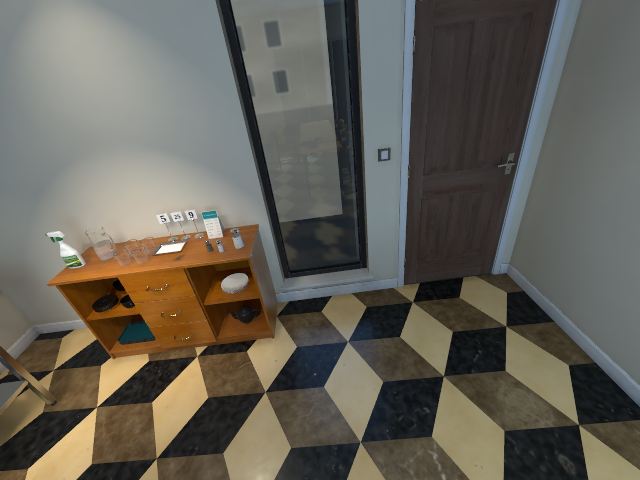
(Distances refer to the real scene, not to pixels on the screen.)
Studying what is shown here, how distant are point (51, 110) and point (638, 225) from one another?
328.0cm

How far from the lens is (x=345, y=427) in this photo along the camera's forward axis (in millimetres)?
1631

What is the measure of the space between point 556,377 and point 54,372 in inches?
138.00

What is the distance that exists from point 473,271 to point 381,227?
995mm

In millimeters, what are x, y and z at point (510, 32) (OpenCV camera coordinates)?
(1088, -1185, 1639)

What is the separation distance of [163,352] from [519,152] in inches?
118.98

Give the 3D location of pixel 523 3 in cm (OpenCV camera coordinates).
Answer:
(111.3, -129.4, 157.1)

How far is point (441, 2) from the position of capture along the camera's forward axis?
1548 mm

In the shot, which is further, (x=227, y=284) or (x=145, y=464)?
(x=227, y=284)

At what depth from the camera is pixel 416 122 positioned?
185.9cm

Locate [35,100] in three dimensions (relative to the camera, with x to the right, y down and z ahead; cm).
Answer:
(-165.7, -81.3, 167.2)

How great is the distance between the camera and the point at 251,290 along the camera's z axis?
2084 mm

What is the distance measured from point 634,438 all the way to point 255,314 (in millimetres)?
2323

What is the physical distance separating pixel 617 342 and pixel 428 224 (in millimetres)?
1263

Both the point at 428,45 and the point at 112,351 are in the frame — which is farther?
the point at 112,351

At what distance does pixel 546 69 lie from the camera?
5.677ft

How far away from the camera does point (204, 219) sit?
200.2 centimetres

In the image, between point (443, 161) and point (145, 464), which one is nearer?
point (145, 464)

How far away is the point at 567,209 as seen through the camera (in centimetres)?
184.5

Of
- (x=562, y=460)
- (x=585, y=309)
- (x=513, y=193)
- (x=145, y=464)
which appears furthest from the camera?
(x=513, y=193)

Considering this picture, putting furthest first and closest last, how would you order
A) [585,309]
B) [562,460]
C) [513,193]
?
1. [513,193]
2. [585,309]
3. [562,460]

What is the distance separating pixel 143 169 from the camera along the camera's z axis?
1912mm

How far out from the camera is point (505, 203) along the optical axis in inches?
86.74
